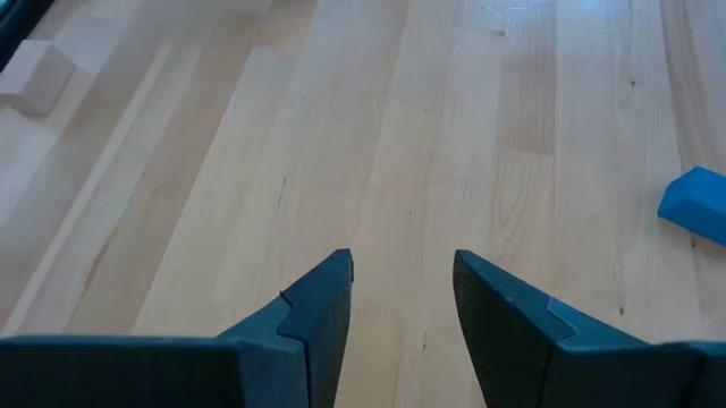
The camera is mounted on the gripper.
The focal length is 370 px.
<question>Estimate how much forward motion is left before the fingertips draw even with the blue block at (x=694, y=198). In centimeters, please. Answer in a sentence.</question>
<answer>To be level with the blue block at (x=694, y=198), the gripper must still advance 13.7 cm.</answer>
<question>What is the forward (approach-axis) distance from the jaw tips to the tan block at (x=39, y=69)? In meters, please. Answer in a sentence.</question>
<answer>The fingertips would draw even with the tan block at (x=39, y=69) after a forward move of 0.253 m.</answer>
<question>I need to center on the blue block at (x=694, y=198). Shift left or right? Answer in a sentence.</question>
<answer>With the gripper as reference, the blue block at (x=694, y=198) sits to the right.</answer>
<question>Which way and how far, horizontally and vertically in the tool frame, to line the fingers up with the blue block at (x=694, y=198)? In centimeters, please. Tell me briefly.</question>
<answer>Go 21.1 cm right and 2.2 cm down.</answer>
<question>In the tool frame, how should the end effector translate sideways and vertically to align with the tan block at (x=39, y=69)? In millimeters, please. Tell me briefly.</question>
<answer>Move 305 mm left and 61 mm up.</answer>
